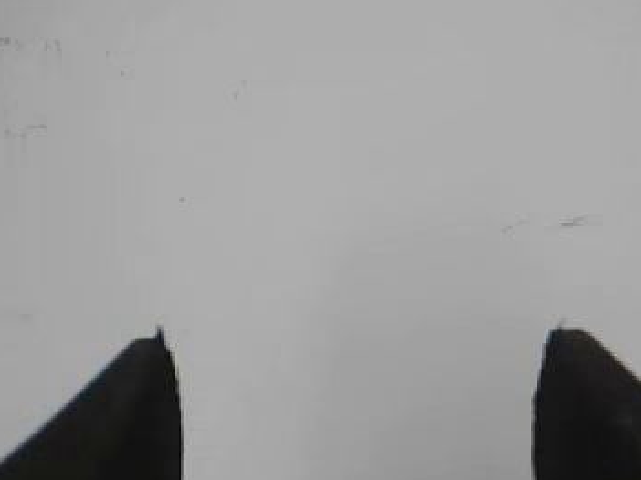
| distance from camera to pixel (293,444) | 33.1cm |
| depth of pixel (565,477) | 10.7cm |
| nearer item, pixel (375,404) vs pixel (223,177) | Pixel (375,404) |
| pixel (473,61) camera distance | 43.1cm |
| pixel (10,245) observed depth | 37.9cm |
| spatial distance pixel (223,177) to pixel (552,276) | 14.8cm |
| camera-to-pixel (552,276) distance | 36.6cm |
